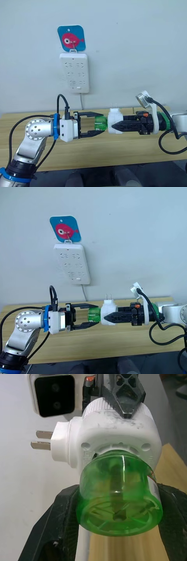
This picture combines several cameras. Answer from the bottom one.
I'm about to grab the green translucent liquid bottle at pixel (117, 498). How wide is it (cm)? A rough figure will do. 3 centimeters
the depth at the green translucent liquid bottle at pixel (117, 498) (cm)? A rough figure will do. 7 centimeters
